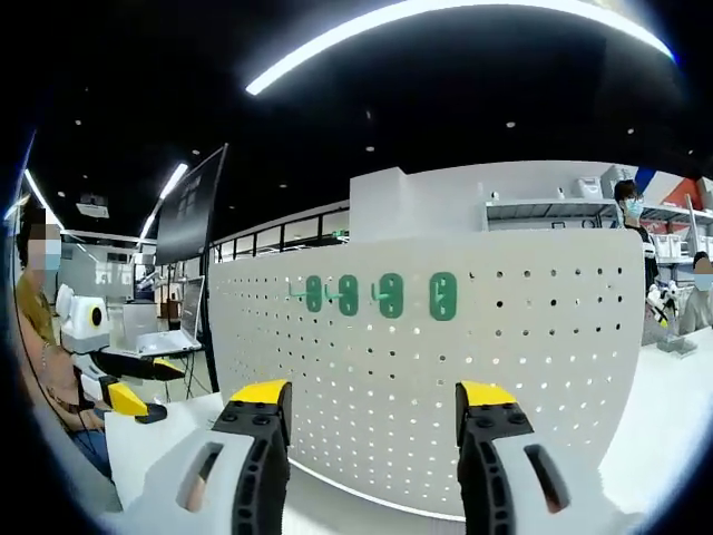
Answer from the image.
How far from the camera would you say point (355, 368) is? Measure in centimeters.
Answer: roughly 25.1 centimeters
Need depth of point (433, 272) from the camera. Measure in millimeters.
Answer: roughly 214 millimeters
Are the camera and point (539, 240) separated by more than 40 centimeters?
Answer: no
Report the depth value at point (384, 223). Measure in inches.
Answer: roughly 111.1 inches
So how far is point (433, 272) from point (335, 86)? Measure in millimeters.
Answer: roughly 2325 millimeters
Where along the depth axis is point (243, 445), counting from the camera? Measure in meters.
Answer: roughly 0.045 meters
